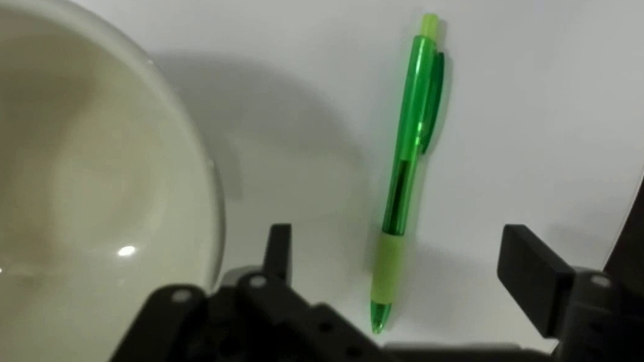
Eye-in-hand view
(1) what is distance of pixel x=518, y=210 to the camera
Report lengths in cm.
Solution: 20.6 centimeters
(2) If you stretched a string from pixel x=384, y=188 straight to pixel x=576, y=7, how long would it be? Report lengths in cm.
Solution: 10.5 centimeters
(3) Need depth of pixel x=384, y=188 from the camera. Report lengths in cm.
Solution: 20.0 centimeters
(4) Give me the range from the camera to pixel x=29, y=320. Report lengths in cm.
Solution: 17.0 centimeters
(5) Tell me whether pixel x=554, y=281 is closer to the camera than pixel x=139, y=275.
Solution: yes
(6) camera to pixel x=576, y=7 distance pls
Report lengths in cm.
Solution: 18.6 centimeters
